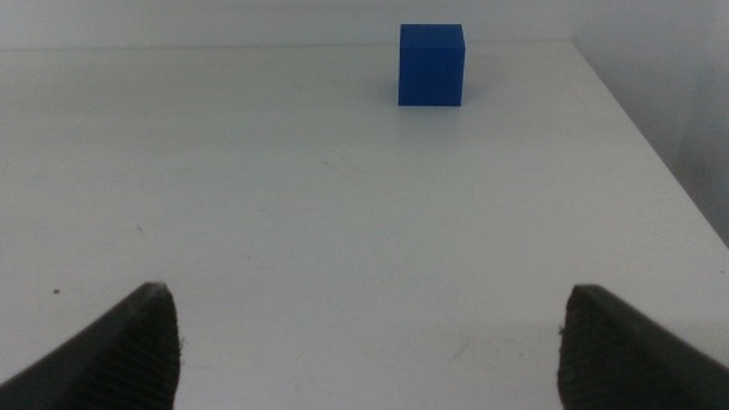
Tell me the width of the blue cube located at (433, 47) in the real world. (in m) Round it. Around 0.05 m across.
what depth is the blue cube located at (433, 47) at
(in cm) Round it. 49 cm, roughly.
